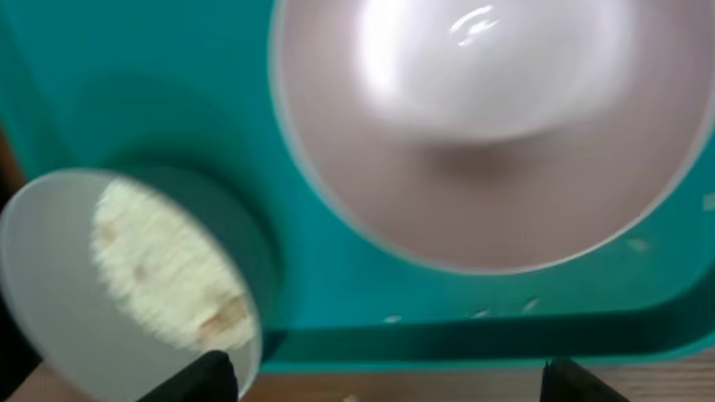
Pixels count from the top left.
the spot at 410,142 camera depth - 18.2cm
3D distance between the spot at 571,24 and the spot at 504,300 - 11.4cm
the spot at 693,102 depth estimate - 14.1cm
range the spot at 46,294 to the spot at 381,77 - 18.8cm
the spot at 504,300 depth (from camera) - 21.5cm
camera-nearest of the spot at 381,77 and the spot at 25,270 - the spot at 381,77
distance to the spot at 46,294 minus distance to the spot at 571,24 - 8.8cm
